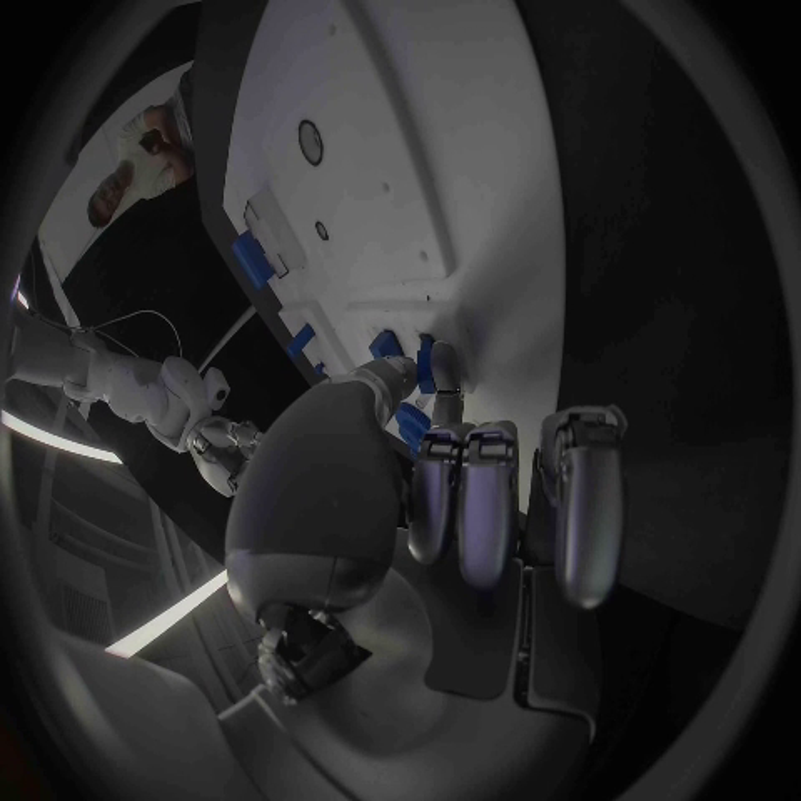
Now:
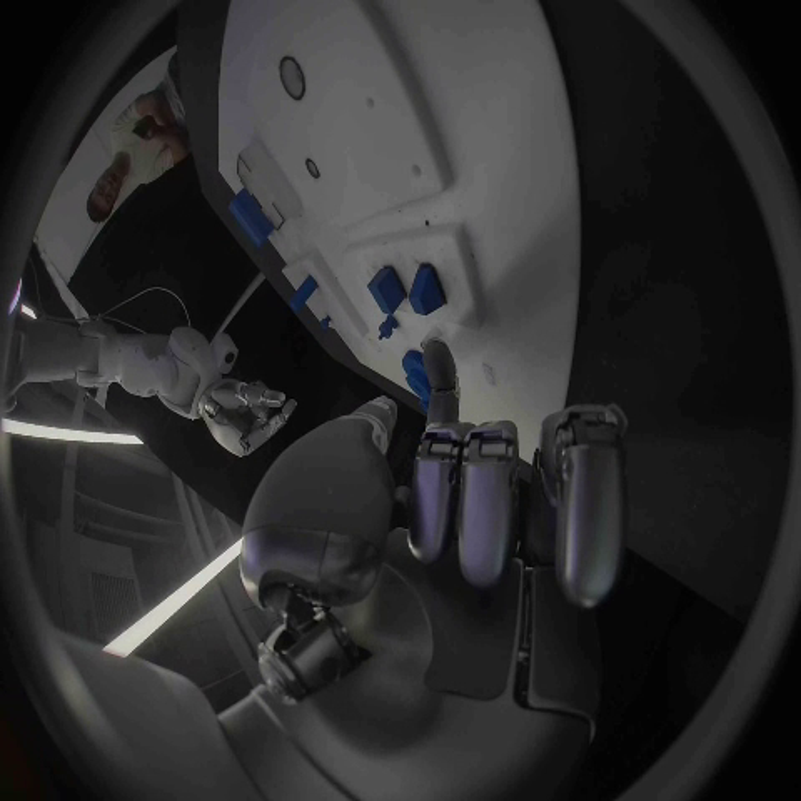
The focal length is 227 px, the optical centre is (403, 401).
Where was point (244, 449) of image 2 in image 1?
[232, 490]
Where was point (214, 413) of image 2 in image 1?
[202, 449]
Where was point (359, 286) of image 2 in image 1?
[358, 343]
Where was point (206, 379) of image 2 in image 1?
[196, 414]
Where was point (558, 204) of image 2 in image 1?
[546, 294]
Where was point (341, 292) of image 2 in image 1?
[337, 344]
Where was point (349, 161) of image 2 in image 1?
[360, 232]
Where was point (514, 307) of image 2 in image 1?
[504, 376]
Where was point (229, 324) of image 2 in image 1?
[215, 356]
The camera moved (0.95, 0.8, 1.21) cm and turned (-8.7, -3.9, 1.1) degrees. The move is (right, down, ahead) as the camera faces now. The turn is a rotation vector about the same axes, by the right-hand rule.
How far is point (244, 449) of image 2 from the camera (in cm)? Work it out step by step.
Match in image 1: (232, 490)
Lens distortion: too large to triangulate
Depth by eye ≈ 30.9 cm
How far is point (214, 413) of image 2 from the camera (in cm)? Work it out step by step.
Match in image 1: (202, 449)
Lens distortion: too large to triangulate
Depth by eye ≈ 28.4 cm
